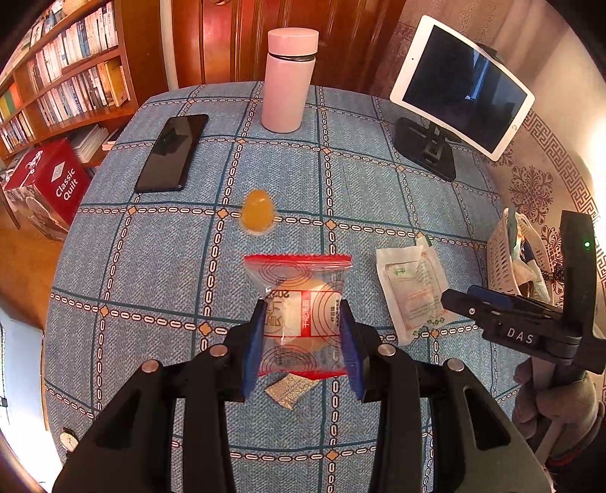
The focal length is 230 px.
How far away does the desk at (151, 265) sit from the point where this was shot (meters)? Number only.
0.214
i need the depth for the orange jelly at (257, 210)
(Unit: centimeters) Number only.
22.8
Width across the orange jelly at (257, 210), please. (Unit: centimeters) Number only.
3.9
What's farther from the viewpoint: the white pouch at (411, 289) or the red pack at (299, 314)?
white pouch
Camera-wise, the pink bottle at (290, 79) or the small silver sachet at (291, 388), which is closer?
small silver sachet
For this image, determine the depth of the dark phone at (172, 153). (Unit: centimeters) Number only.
27.4
